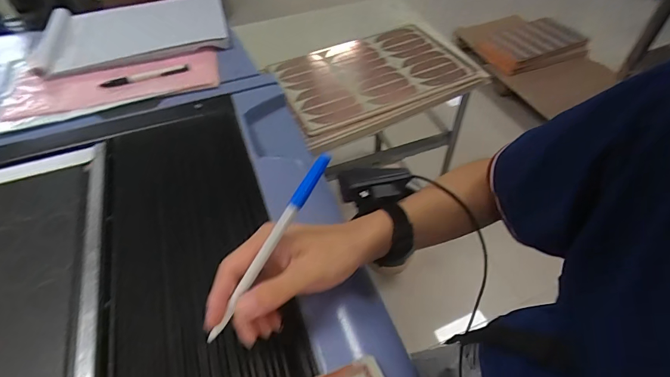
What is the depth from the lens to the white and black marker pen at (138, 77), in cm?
57.2
